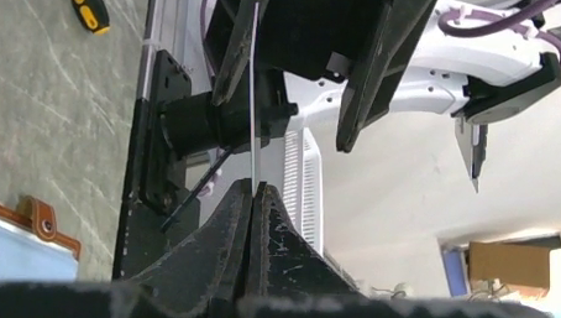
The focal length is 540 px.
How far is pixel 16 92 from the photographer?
40.7 centimetres

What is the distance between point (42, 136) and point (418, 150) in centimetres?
141.5

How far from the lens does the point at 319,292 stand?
0.08 meters

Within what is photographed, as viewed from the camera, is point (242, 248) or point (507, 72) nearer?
point (242, 248)

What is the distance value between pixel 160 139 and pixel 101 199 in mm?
115

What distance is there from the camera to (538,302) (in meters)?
2.44

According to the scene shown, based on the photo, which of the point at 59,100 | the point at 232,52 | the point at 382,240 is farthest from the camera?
the point at 382,240

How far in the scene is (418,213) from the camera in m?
2.19

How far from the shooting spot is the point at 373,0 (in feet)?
0.80

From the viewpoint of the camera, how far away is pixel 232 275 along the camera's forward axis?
84 millimetres

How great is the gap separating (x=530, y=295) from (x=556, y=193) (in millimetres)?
589

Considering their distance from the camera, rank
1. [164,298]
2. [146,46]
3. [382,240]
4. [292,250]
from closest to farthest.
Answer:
[164,298]
[292,250]
[146,46]
[382,240]

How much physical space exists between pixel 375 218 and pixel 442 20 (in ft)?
6.00

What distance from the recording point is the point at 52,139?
435mm

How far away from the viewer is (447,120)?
1521 mm

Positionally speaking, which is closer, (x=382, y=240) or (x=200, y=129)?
(x=200, y=129)

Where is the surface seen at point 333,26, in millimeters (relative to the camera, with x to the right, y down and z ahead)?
(25, -63, 252)

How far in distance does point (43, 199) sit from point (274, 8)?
26.1 centimetres

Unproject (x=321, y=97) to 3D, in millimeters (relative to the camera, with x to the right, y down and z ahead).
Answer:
(42, -64, 544)

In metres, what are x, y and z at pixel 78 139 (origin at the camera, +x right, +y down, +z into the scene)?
(-0.176, -0.018, 0.463)

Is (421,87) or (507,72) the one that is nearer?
(507,72)

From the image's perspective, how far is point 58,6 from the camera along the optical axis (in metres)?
0.48

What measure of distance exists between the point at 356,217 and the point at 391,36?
2.03 metres
